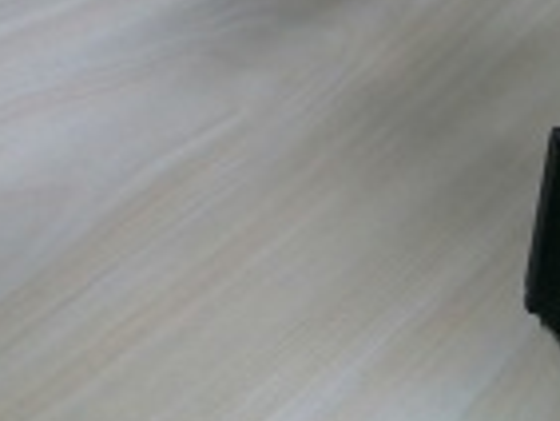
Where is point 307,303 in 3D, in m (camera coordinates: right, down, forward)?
(0.008, 0.029, 0.280)

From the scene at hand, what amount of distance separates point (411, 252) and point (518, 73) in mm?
114

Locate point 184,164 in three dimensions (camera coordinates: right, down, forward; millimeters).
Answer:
(-32, -15, 278)

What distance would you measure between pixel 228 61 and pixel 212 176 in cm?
4.7

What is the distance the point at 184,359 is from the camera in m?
0.252

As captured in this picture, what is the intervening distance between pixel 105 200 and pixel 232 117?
0.192 ft

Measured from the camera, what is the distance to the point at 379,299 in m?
0.295

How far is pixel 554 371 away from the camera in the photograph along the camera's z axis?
12.53 inches

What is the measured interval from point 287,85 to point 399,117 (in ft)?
0.154

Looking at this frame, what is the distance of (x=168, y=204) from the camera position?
0.270 m

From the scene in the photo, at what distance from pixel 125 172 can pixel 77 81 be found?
0.113ft

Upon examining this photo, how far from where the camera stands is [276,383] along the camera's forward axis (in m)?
0.264

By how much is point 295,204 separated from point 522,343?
94mm

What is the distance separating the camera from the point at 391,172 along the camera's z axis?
32.0 centimetres

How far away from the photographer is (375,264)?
300 mm

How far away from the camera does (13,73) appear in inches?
10.27

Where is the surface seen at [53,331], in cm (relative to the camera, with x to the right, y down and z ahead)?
(-6.3, 3.3, 23.6)

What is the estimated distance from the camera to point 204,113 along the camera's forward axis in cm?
29.0
